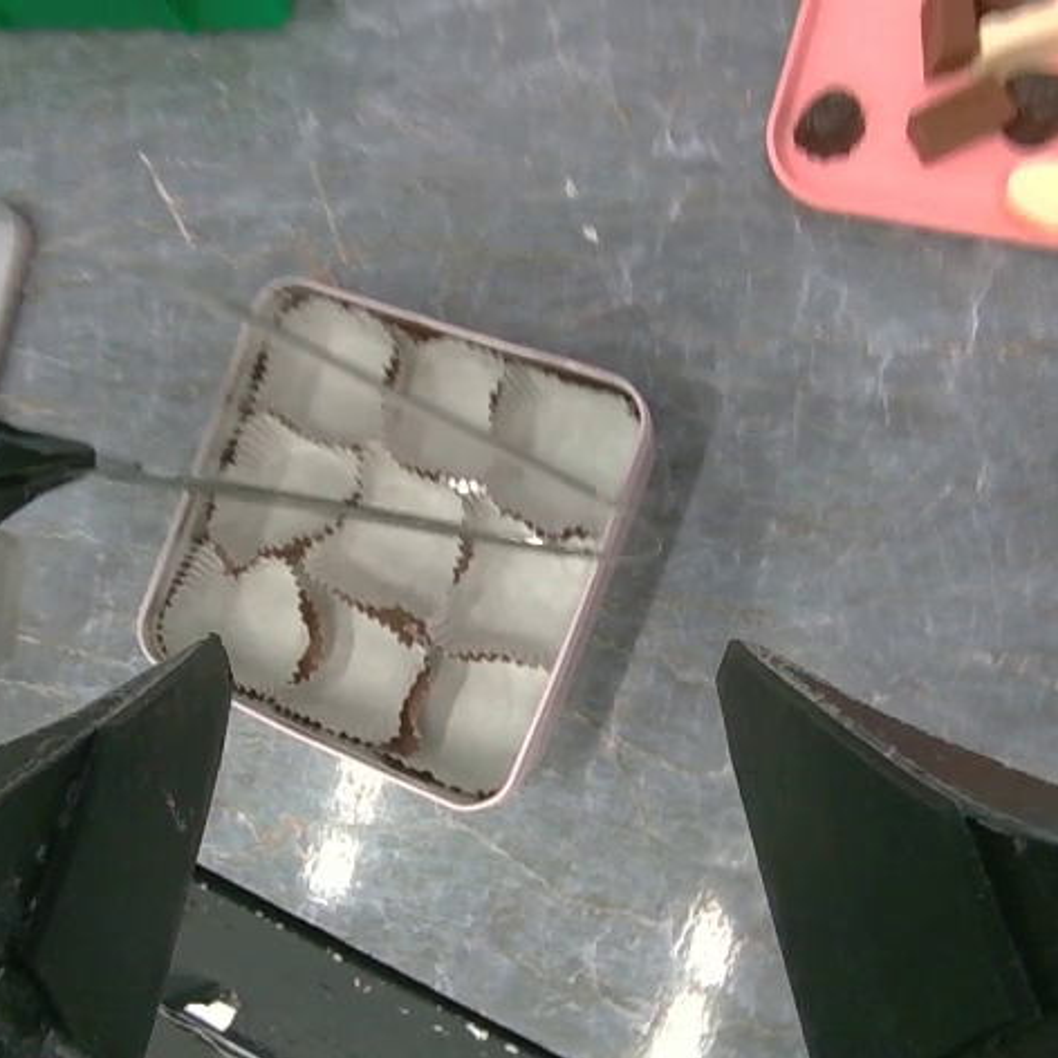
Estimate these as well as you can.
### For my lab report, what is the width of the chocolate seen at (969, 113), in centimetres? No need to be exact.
Approximately 2 centimetres

